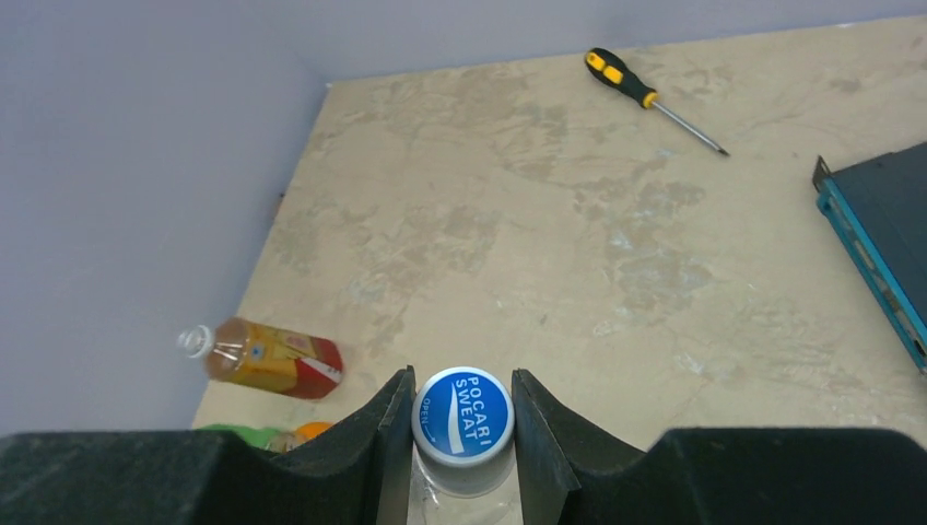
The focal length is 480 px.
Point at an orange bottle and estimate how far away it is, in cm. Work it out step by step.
Pixel: (281, 361)
Opposite edges: (178, 338), (341, 373)
Size in pixels = √((341 - 178)² + (373 - 338)²) = 167 px
Actual size ≈ 17.8 cm
Distance from the camera = focal length · actual size / size in pixels = 480 · 17.8 / 167 = 51.2 cm
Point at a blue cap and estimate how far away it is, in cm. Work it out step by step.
Pixel: (461, 407)
Opposite edges: (463, 366), (463, 466)
Size in pixels = 466 - 366 = 100 px
Actual size ≈ 2.8 cm
Distance from the camera = focal length · actual size / size in pixels = 480 · 2.8 / 100 = 13.4 cm
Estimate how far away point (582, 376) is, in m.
0.44
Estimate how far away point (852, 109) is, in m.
0.41
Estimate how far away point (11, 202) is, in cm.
50.4
